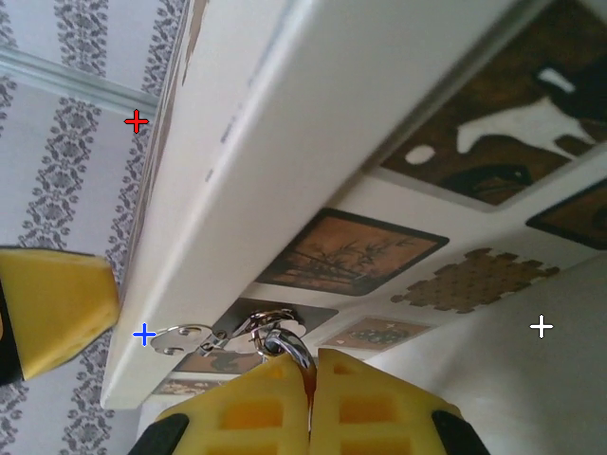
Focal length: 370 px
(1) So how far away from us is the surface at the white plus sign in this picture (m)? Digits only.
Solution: 0.088
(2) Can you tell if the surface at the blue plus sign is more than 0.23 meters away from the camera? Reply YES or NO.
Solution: NO
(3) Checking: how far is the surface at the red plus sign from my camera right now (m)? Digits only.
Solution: 0.746
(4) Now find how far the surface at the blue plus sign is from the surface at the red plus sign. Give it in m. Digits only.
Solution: 0.758
